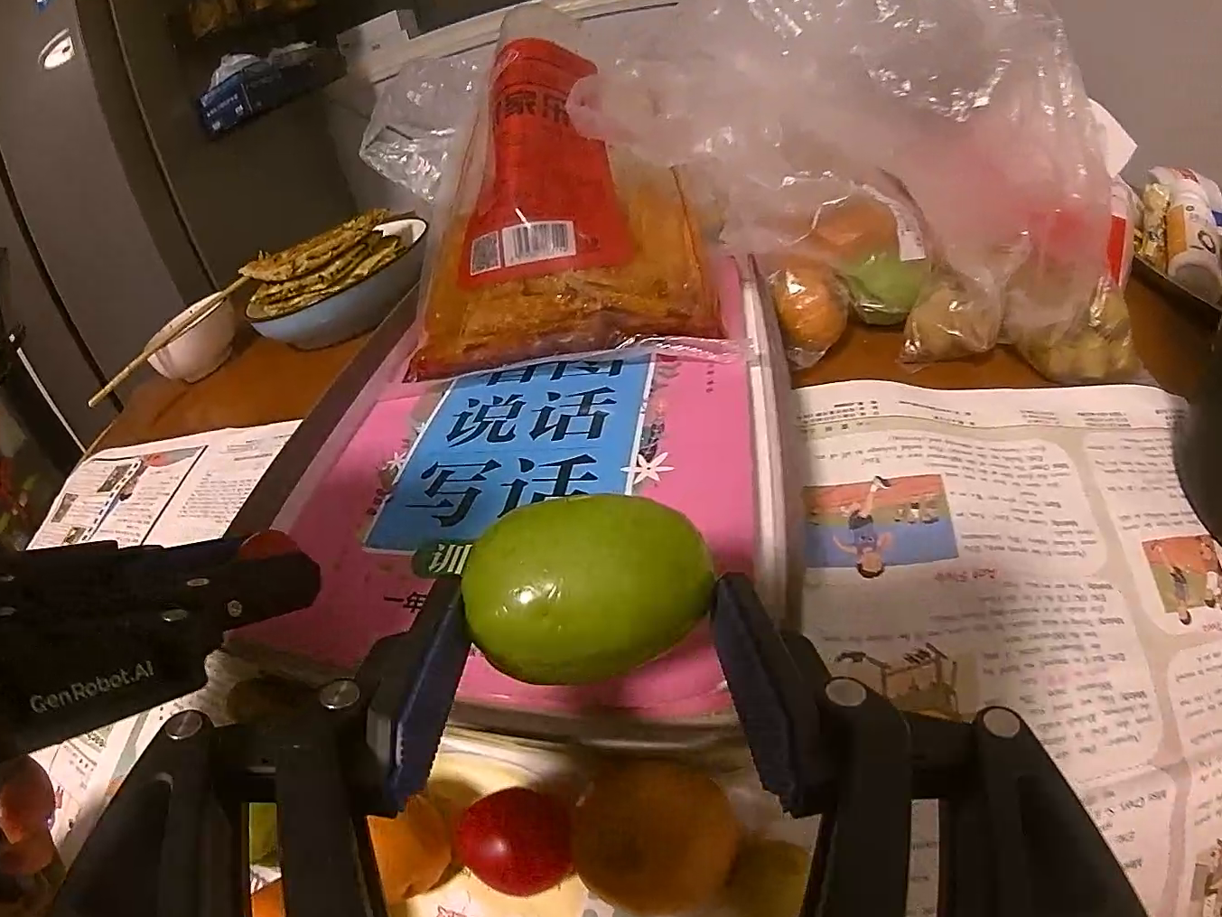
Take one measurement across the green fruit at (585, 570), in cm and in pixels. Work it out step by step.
True size ≈ 3.9 cm
Endpoints: (573, 497), (603, 679)
Apparent size = √((603 − 573)² + (679 − 497)²) = 184 px
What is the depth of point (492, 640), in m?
0.105
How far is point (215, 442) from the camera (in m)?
0.348
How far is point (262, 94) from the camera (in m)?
0.725
